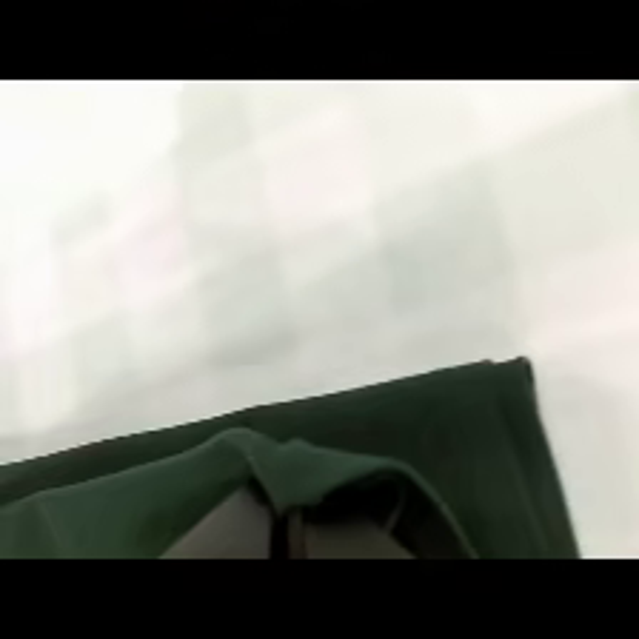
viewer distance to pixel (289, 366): 23.9 centimeters
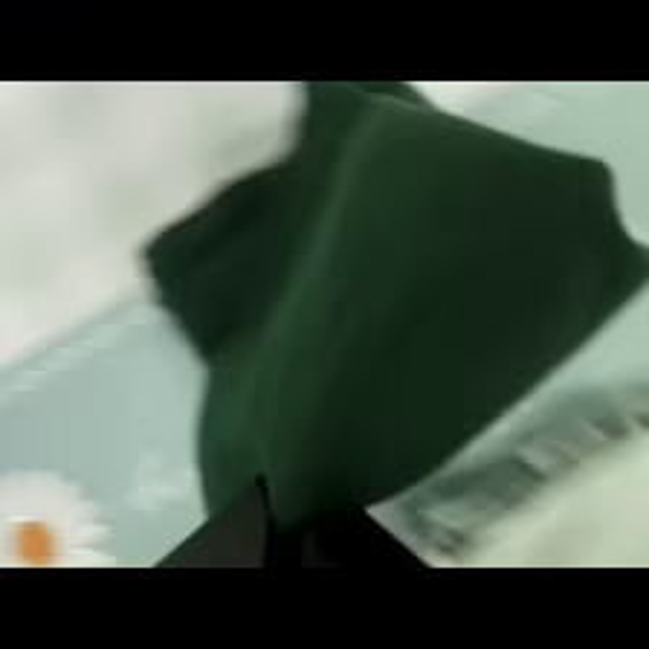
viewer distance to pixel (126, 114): 45.5 centimeters
